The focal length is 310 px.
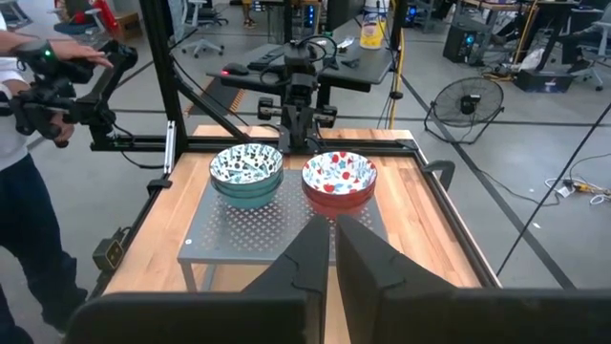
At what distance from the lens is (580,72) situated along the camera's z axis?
4013 mm

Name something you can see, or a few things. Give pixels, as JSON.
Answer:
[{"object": "person", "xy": [28, 143]}]

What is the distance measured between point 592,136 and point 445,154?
5.312ft

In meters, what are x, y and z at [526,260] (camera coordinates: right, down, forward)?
(1.280, 0.493, 1.744)

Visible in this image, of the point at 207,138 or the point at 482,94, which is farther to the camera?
the point at 482,94

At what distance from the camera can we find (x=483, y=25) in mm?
4656

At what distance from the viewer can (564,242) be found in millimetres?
1863

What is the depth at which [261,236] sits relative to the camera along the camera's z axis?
48.9cm

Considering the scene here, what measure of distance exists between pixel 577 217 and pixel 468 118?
1092 mm

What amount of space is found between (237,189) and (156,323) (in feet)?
1.45

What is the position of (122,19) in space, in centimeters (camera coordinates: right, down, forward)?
(-273.3, -235.0, 466.5)

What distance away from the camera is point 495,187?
7.465 feet

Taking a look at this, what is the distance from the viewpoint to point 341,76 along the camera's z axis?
3.799 ft

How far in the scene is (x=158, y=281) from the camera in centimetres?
58.9

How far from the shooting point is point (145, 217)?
72.6 cm

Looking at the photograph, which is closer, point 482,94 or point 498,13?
point 482,94

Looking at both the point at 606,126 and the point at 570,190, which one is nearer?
the point at 570,190

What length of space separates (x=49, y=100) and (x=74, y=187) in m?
1.69
